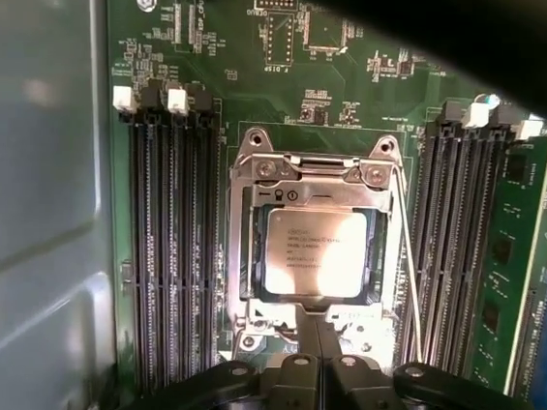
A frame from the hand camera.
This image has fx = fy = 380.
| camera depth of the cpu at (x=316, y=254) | 0.163 m |
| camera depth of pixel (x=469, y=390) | 0.093 m |
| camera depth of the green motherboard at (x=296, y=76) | 0.158 m |
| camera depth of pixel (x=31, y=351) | 0.128 m |
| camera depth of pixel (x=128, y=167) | 0.164 m |
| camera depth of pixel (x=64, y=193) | 0.139 m |
